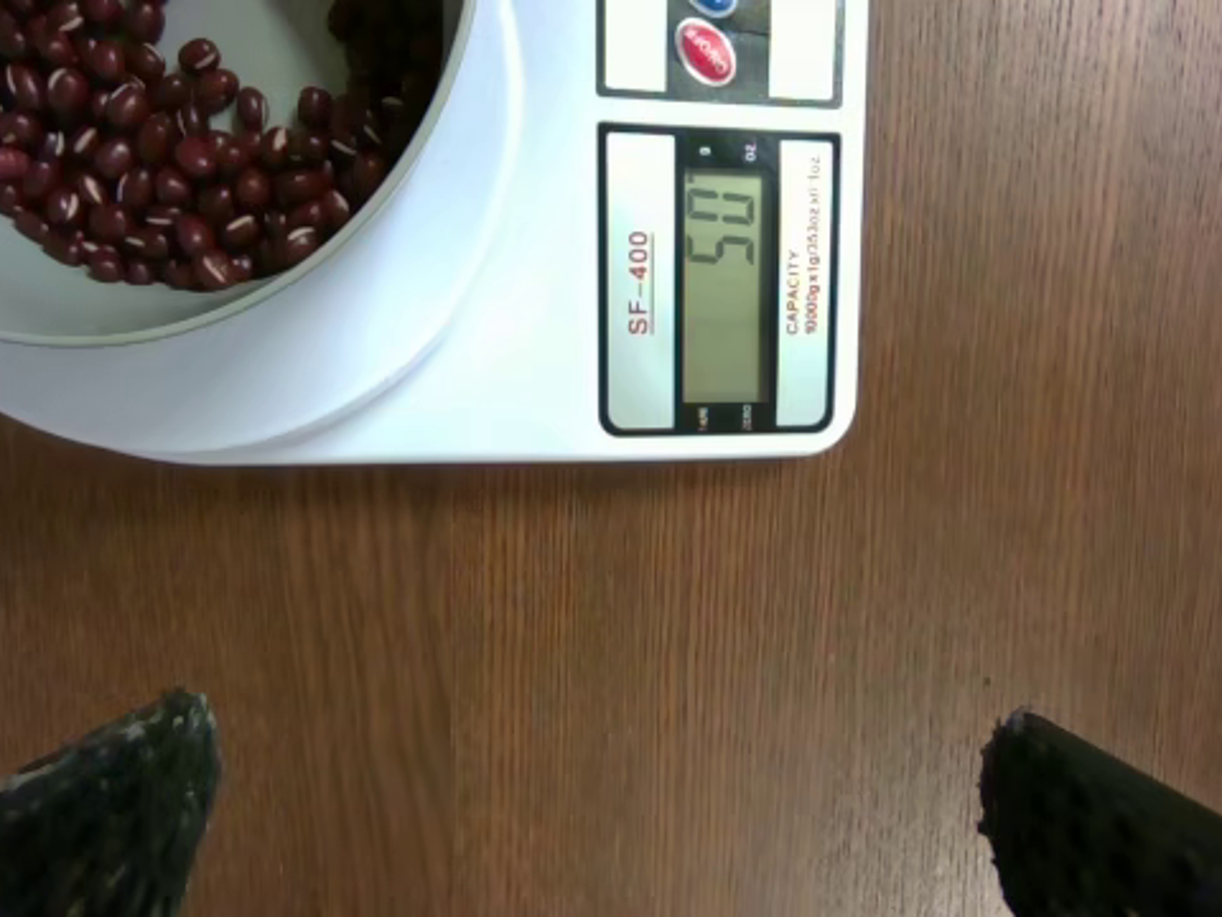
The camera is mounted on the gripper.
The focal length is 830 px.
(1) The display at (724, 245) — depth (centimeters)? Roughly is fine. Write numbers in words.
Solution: Nineteen centimetres
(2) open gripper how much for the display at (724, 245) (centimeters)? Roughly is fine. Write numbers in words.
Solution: Two centimetres
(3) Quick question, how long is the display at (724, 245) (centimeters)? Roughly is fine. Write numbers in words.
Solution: Five centimetres
